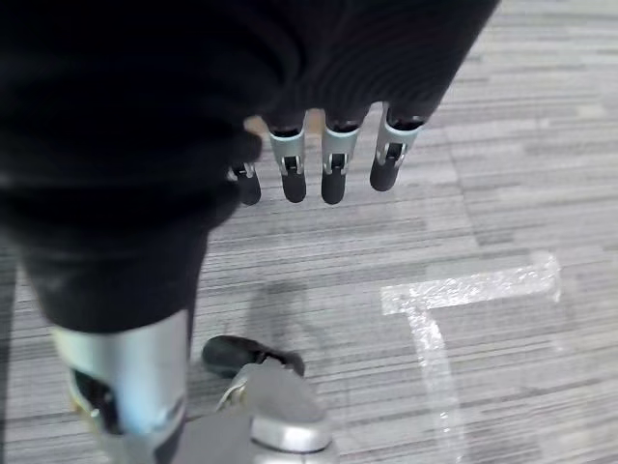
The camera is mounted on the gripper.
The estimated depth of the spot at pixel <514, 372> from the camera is 55.2cm.
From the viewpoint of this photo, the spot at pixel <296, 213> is 62.0cm away.
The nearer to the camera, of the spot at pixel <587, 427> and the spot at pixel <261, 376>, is the spot at pixel <261, 376>.
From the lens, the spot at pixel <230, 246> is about 58.2cm away.
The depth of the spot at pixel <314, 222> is 61.8cm.
